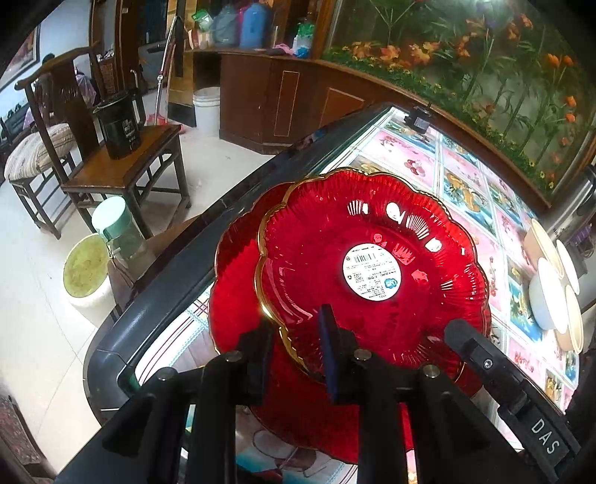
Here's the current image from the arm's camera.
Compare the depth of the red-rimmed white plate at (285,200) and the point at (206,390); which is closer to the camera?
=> Not in view.
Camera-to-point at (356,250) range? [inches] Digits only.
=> 6.0
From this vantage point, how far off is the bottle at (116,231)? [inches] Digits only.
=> 9.5
